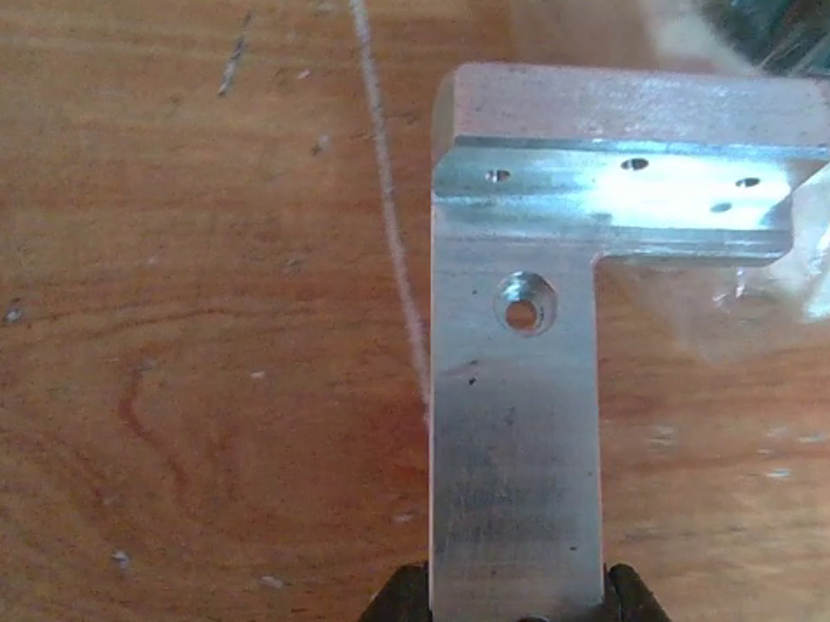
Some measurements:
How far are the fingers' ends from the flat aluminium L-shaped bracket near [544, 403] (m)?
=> 0.031
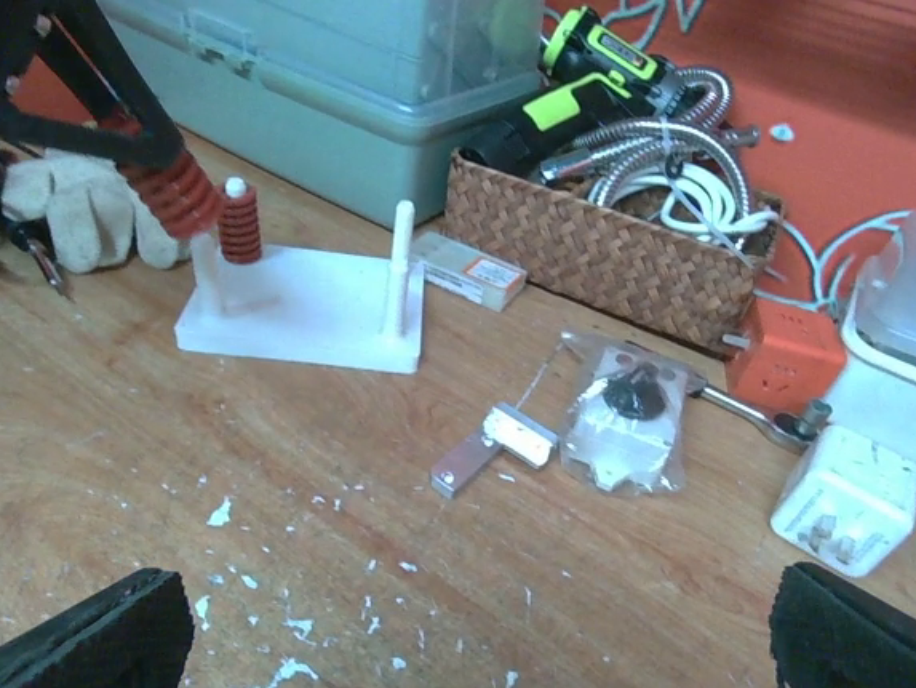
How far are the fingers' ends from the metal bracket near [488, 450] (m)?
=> 0.279
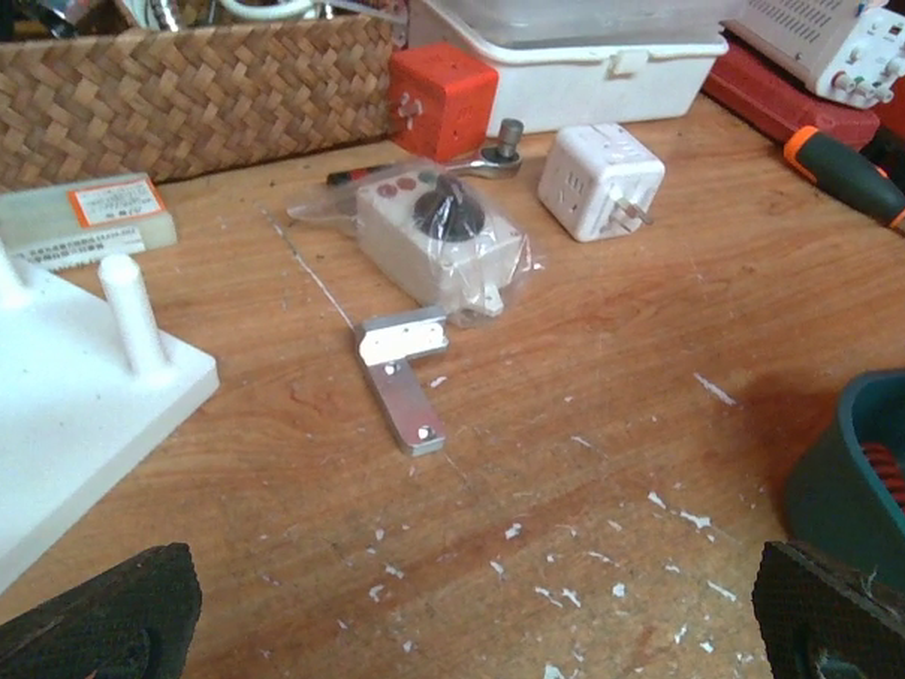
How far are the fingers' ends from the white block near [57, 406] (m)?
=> 0.213
